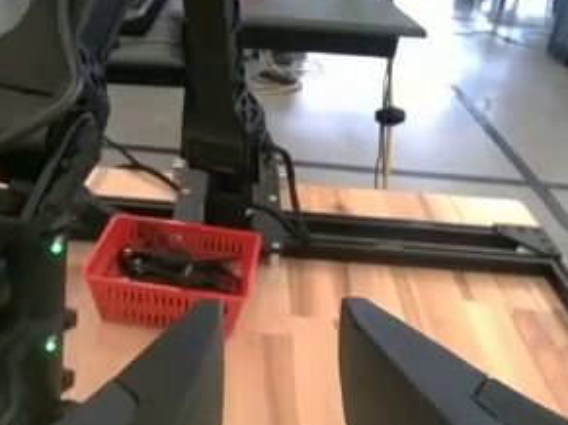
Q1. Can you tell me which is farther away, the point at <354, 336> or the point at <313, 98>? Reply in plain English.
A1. The point at <313, 98> is the more distant one.

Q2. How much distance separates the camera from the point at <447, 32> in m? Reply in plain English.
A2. Approximately 5.42 m.

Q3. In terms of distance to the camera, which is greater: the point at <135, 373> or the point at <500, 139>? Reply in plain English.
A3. The point at <500, 139>, by depth.

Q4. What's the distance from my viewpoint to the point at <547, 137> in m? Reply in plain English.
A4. It's about 3.61 m away.

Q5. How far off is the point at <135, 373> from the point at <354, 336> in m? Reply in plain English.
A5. It's about 0.04 m.

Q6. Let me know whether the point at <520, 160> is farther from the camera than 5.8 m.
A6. No

